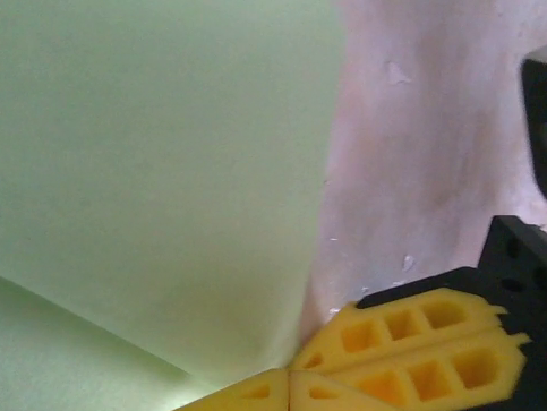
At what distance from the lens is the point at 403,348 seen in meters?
0.11

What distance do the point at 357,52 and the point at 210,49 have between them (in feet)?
0.17

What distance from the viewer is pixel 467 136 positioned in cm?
19.1

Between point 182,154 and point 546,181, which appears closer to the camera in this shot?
point 182,154

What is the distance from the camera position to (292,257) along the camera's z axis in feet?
0.39

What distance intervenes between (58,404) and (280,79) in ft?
0.26

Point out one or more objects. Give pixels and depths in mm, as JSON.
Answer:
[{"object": "paper", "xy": [101, 125], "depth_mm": 75}]

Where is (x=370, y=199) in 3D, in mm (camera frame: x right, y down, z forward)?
(31, -2, 142)

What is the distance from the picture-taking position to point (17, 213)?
2.68 inches

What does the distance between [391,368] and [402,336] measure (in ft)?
0.06

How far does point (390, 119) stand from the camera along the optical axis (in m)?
0.14

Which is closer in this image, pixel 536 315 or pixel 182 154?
pixel 182 154

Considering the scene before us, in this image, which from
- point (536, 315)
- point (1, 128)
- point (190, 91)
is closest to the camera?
point (1, 128)

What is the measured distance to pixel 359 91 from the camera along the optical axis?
0.13m

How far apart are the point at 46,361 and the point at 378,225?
0.350 ft

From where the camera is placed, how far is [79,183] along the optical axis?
7.4cm

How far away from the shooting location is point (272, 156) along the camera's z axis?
0.347ft

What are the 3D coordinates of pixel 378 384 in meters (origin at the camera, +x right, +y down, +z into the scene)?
(0.026, 0.044, 0.107)
